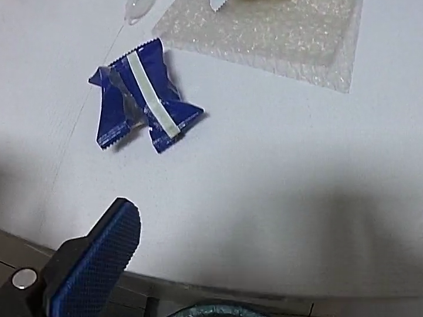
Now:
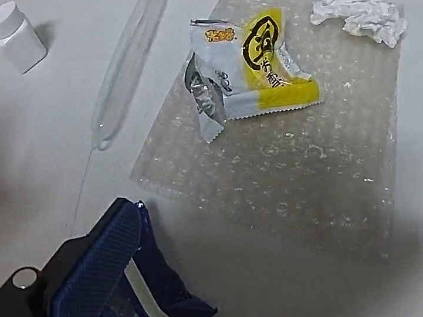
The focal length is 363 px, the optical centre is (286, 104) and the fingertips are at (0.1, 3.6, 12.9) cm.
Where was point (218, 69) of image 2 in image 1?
out of view
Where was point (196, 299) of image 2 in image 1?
[190, 103]
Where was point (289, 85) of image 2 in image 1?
out of view
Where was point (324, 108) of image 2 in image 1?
out of view
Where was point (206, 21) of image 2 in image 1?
out of view
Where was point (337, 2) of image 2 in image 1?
out of view
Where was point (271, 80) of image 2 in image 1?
out of view
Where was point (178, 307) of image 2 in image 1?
[174, 102]
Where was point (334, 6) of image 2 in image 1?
out of view
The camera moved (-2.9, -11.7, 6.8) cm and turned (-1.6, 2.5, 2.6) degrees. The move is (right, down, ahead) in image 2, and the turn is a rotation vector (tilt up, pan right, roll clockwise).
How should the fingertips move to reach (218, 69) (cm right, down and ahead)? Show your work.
Same point in image 1: out of view, so can't triangulate
Depth ≈ 26.1 cm
Right of the camera = (x − centre x) × depth ÷ focal length = (218 − 286) × 26.1 ÷ 363 = -4.9 cm
Down from the camera = (y − centre y) × depth ÷ focal length = (69 − 104) × 26.1 ÷ 363 = -2.5 cm
From the fingertips = (right, down, depth) − fingertips = (-4.9, -2.5, 26.1) − (0.1, 3.6, 12.9) = (-5.0, -6.1, 13.2) cm
Between the fingers? no
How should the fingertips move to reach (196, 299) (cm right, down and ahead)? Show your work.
Same point in image 1: (190, 103)
Lens distortion: too large to triangulate
Depth ≈ 18.4 cm
Right of the camera ≈ -5.2 cm
Down from the camera ≈ 11.3 cm
From the fingertips = (right, down, depth) − fingertips = (-5.2, 11.3, 18.4) − (0.1, 3.6, 12.9) = (-5.3, 7.7, 5.5) cm
Between the fingers? no
